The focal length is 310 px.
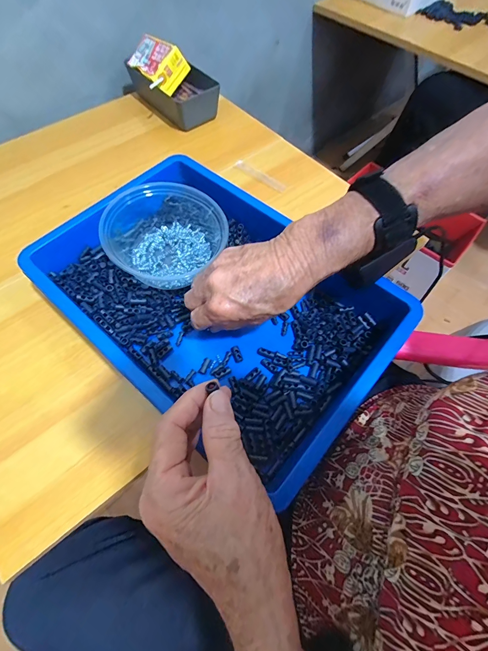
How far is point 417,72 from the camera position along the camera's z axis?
858 millimetres

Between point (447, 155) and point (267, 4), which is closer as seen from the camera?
point (447, 155)

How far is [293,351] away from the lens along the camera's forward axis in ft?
1.129

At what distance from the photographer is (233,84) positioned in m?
0.737

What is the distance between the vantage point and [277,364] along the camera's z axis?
33.6cm

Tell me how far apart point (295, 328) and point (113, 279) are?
225 mm

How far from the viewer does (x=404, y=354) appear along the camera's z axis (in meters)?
0.362

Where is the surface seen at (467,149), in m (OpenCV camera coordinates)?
(0.162, -0.128, 0.221)

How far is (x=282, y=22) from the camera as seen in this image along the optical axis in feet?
2.468

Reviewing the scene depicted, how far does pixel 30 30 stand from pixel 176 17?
25.9 cm

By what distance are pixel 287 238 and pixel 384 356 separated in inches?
5.96

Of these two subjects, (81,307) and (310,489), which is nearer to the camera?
(310,489)

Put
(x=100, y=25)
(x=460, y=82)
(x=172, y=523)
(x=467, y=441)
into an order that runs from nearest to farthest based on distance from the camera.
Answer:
(x=172, y=523)
(x=467, y=441)
(x=100, y=25)
(x=460, y=82)

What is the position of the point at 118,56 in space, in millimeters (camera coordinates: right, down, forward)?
(-229, -489, 556)

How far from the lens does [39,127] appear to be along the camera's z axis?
0.557 meters

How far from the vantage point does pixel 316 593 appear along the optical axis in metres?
0.252

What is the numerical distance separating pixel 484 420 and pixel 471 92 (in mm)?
831

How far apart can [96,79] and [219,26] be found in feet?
0.962

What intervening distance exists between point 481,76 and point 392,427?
80.0cm

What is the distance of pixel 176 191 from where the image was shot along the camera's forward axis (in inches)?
14.58

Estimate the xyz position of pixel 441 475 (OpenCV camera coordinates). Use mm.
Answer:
(141, 107, 218)

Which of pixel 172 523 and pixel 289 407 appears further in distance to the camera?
pixel 289 407

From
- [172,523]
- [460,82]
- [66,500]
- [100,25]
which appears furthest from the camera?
[460,82]
